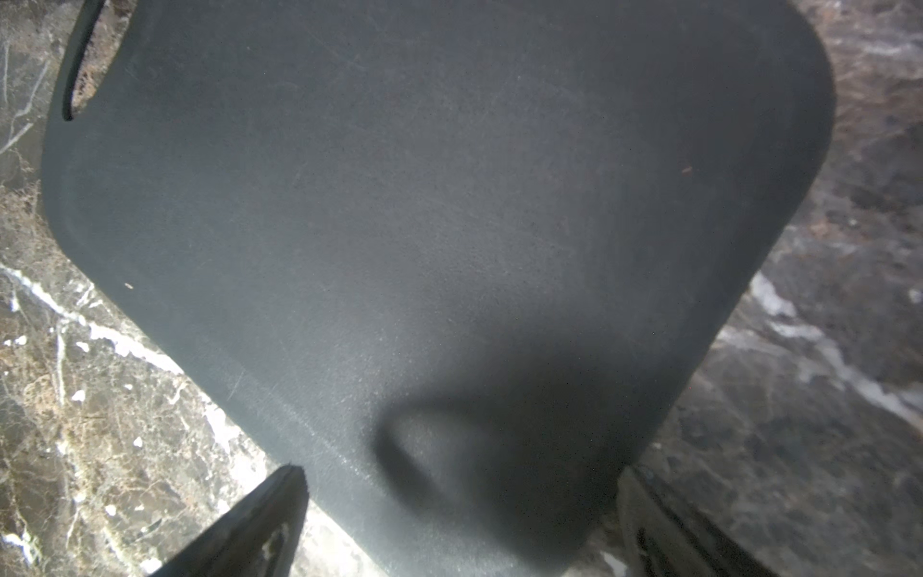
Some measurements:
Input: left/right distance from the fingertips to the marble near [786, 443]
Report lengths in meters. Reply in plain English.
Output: The left/right displacement of the marble near [786, 443] relative to the tool tip is 0.089 m right.
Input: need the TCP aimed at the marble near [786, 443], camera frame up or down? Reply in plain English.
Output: To be aimed dead at the marble near [786, 443], I should move in my camera view up.
